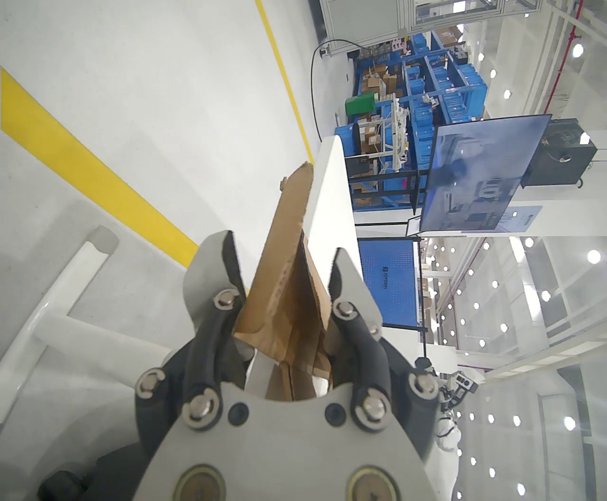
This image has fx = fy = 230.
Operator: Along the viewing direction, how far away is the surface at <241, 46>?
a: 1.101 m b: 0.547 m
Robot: a
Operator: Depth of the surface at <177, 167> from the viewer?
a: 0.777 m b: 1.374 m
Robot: a
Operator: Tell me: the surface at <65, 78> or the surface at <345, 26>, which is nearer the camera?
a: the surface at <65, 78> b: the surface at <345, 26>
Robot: a
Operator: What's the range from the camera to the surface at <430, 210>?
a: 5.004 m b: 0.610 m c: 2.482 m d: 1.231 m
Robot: c
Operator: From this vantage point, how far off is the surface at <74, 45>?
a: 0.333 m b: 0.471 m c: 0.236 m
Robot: b
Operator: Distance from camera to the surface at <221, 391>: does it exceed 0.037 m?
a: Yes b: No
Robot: a
